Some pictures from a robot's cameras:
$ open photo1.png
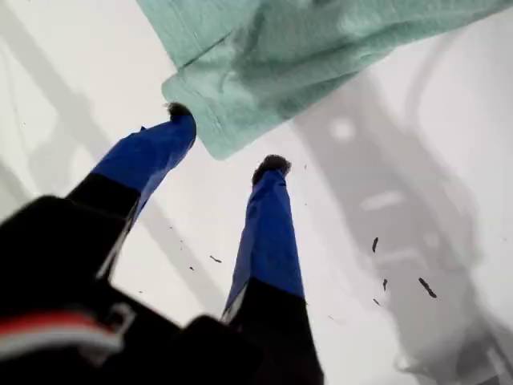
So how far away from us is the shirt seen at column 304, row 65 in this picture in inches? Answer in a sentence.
The camera sees the shirt seen at column 304, row 65 at a depth of 8.0 inches.
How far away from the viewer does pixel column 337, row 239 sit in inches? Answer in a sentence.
From the look of it, pixel column 337, row 239 is 9.9 inches from the camera.
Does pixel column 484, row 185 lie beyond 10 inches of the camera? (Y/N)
N.
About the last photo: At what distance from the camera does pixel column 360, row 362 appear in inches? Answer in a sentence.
The camera sees pixel column 360, row 362 at a depth of 11.5 inches.
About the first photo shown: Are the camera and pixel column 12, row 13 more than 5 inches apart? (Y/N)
Y.
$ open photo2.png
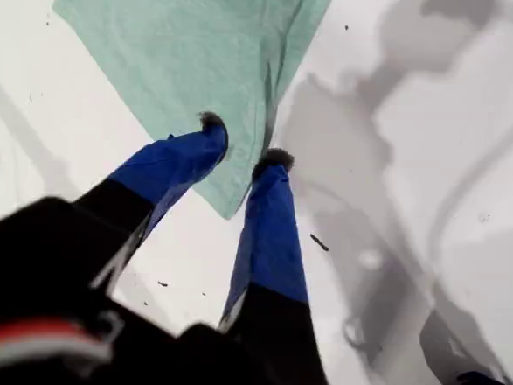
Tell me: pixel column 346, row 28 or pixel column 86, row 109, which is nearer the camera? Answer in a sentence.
Measured from the camera, the closer of pixel column 346, row 28 and pixel column 86, row 109 is pixel column 346, row 28.
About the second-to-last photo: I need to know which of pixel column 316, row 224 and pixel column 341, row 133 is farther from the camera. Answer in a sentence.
Ranking pixel column 316, row 224 and pixel column 341, row 133 by depth, the farther comes out as pixel column 316, row 224.
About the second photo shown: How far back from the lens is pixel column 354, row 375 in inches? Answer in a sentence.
The z-distance from the camera to pixel column 354, row 375 is 11.5 inches.
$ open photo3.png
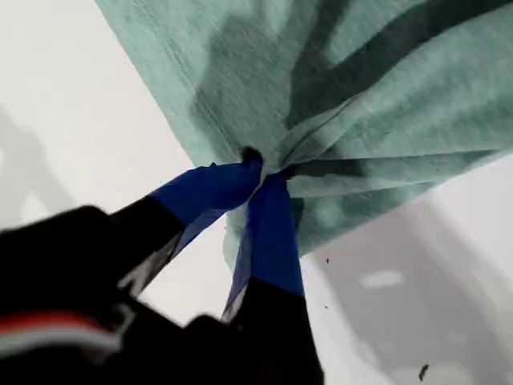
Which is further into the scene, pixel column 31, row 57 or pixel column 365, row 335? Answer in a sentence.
Of the pair pixel column 31, row 57 and pixel column 365, row 335, the one farther out is pixel column 31, row 57.
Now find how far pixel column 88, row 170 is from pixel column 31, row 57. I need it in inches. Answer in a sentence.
In the real scene, pixel column 31, row 57 and pixel column 88, row 170 are separated by 2.6 inches, point to point.
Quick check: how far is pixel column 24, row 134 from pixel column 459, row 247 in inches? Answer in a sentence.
The straight-line distance between pixel column 24, row 134 and pixel column 459, row 247 is 9.7 inches.
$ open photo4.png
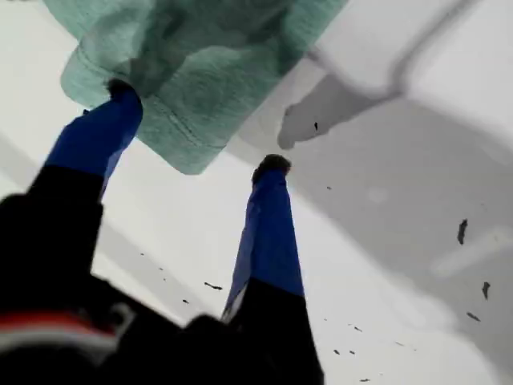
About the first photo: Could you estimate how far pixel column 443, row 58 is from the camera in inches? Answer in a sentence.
The distance from the camera to pixel column 443, row 58 is 7.0 inches.
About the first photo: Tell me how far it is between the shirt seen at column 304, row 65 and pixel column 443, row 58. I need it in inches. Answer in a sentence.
The estimated distance from pixel column 443, row 58 to the shirt seen at column 304, row 65 is 2.5 inches.
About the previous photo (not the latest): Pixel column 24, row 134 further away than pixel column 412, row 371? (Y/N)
Y.
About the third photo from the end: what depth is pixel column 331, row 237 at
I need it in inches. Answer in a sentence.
Along the camera's viewing axis, pixel column 331, row 237 is 11.4 inches out.
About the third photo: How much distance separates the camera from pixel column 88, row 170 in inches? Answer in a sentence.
The photo places pixel column 88, row 170 at a depth of 9.0 inches.
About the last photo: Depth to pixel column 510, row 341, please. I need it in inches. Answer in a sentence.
The depth of pixel column 510, row 341 is 6.5 inches.
